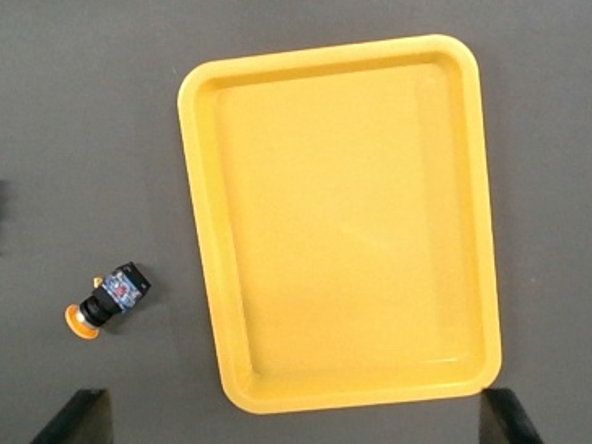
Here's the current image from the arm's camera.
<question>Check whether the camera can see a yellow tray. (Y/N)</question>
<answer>Y</answer>
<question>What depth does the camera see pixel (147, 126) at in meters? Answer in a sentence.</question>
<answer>By my estimate, pixel (147, 126) is 0.599 m from the camera.</answer>
